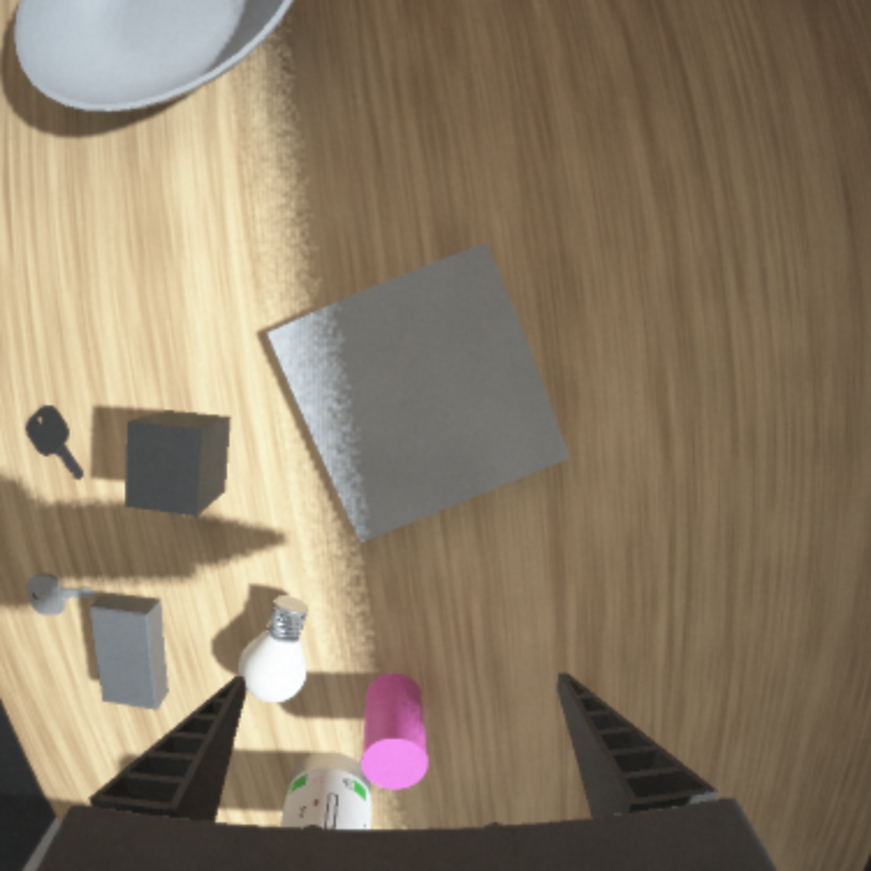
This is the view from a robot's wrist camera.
[request] Which is closer to the gripper's jaws: the bowl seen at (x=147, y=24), or the bulb?
[reply] The bulb.
[request] Which is closer to the gripper's jaws: the cylinder, or the block seen at (x=177, y=462)?
[reply] The cylinder.
[request] Which is closer to the gripper's jaws: the tile seen at (x=420, y=392), or the block seen at (x=130, y=649)?
[reply] The tile.
[request] Which is closer to the gripper's jaws: the point at (x=624, y=462), or the key seen at (x=52, y=594)?
[reply] The point at (x=624, y=462).
[request] What distance lies between the key seen at (x=52, y=436) and the tips of the gripper? Roughly is fine.
[reply] 22 centimeters.
[request] From the wrist camera view, is the point at (x=70, y=654) on the gripper's left side?
[reply] Yes.
